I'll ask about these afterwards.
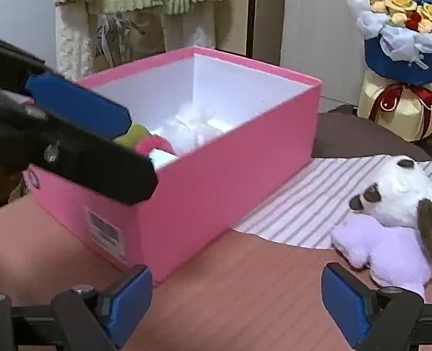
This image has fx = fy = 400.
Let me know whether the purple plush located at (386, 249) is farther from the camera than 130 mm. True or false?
True.
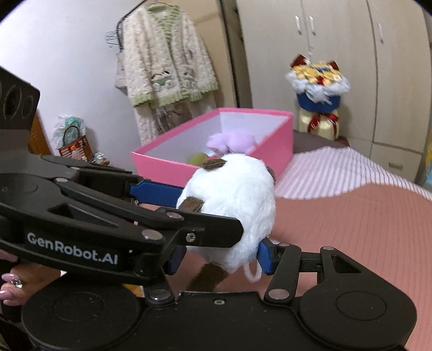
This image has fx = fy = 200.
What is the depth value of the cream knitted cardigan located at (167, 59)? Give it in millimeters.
Approx. 894 mm.
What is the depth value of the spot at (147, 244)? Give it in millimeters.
Approx. 63 mm.
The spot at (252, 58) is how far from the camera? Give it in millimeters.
Approx. 903 mm.
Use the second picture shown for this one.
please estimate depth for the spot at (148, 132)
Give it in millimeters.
Approx. 1045 mm.
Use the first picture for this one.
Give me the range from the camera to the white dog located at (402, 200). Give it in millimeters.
Approx. 330 mm.
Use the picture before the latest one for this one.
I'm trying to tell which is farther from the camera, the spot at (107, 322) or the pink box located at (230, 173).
The pink box located at (230, 173).
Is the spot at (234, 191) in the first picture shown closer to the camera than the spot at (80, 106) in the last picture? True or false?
True.
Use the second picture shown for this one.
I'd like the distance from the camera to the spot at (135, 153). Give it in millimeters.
Approx. 314 mm.
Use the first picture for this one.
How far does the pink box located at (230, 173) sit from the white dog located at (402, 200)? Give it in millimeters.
Approx. 156 mm.
